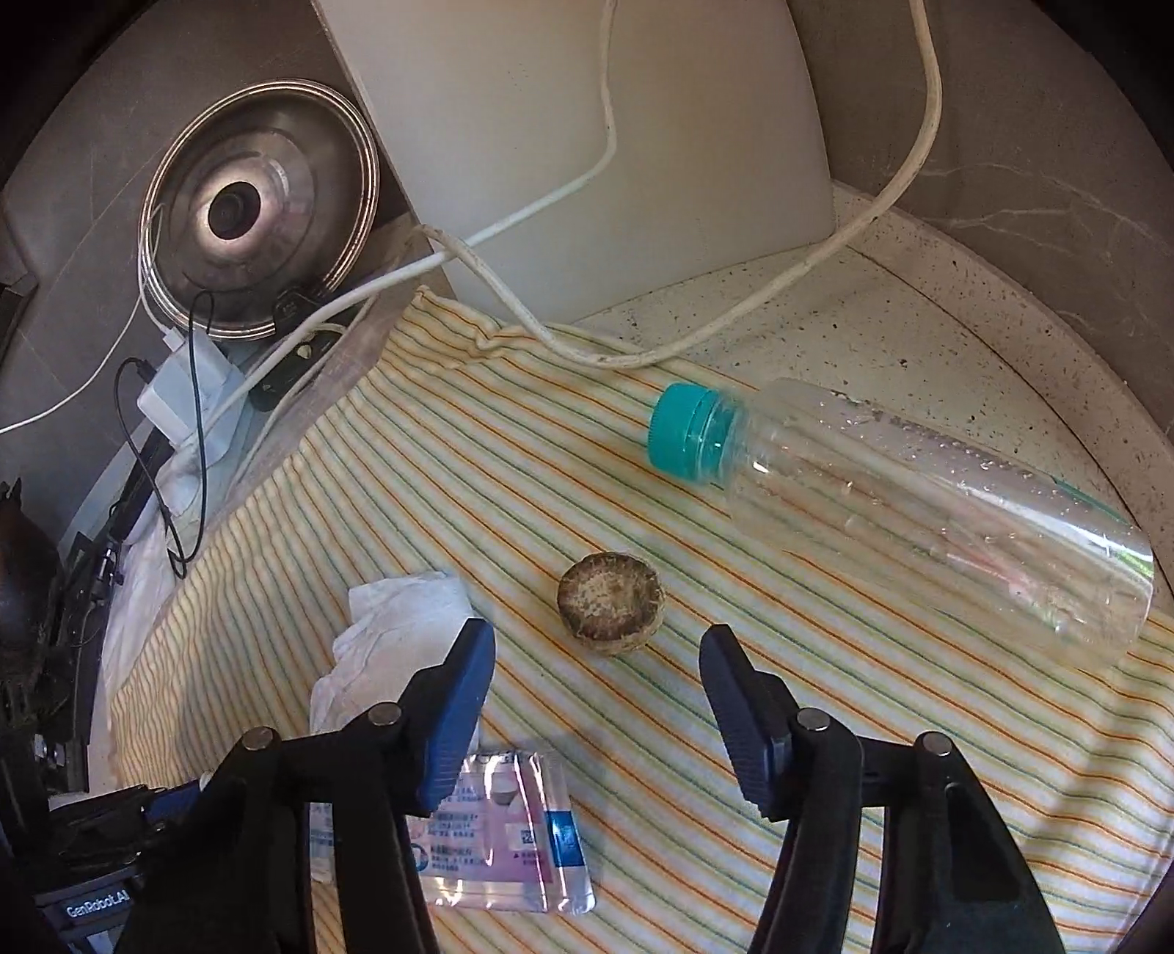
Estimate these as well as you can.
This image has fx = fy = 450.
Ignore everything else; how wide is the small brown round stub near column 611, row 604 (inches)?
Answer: About 1.3 in.
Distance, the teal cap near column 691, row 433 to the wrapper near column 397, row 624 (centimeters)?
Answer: They're about 11.8 cm apart.
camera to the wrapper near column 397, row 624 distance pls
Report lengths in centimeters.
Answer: Estimated at 14.4 cm.
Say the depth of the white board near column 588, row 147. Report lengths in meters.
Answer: I'd estimate 0.184 m.
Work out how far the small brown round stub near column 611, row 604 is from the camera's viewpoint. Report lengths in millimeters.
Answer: 131 mm.
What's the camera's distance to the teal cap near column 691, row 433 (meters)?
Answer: Roughly 0.137 m from the viewpoint.
